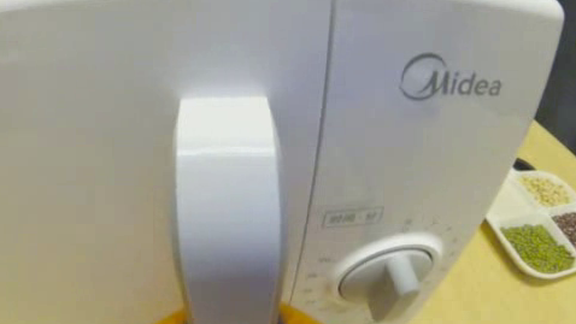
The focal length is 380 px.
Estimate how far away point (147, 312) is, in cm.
14.5
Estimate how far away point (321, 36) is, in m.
0.08
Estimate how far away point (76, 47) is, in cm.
7.8
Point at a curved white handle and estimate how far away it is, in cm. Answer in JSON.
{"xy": [227, 135], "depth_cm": 7.6}
